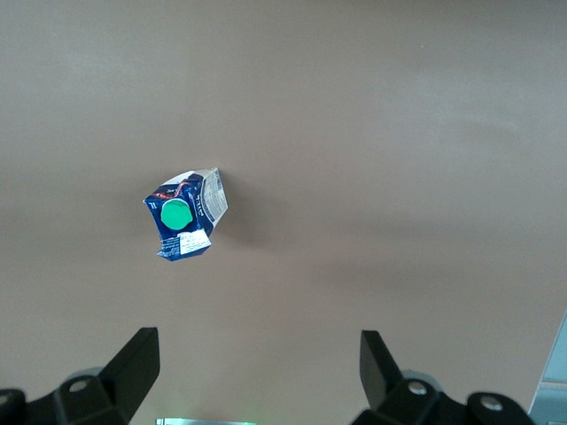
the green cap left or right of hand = Left.
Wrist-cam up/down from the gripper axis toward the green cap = Up.
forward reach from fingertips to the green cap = 216 millimeters.
